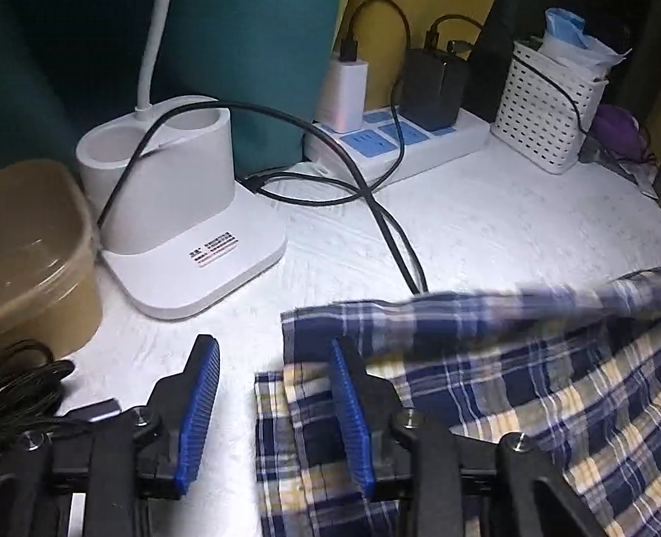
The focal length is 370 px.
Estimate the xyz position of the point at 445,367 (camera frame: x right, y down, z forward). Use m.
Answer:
(0.051, 0.042, 0.151)

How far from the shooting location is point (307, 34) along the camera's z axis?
0.171 m

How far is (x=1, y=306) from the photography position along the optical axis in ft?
0.331

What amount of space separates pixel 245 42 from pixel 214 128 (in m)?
0.049

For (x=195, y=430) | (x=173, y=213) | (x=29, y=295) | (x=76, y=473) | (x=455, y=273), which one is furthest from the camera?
(x=455, y=273)

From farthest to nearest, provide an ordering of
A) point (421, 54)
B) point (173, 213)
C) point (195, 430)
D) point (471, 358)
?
point (421, 54) > point (173, 213) > point (471, 358) > point (195, 430)

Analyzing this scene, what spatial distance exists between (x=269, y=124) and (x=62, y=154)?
0.427 ft

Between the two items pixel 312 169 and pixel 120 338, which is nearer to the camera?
pixel 120 338

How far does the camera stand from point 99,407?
0.420 feet

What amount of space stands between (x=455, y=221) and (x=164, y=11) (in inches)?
9.01

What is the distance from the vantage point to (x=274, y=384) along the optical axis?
0.152 m

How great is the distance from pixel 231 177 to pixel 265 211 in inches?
1.19

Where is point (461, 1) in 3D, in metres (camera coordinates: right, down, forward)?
(0.123, -0.223, 0.243)

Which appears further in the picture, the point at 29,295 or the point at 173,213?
the point at 173,213

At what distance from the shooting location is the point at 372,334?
5.47 inches

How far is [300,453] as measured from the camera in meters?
0.132

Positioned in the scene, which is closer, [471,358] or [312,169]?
[471,358]

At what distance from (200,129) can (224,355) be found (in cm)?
11.6

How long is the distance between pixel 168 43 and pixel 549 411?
0.851 feet

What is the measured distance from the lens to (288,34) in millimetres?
165

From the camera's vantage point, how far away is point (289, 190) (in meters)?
0.258

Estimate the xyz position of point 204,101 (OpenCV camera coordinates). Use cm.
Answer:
(-6.9, -9.5, 18.5)

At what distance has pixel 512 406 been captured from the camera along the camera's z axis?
0.147 meters
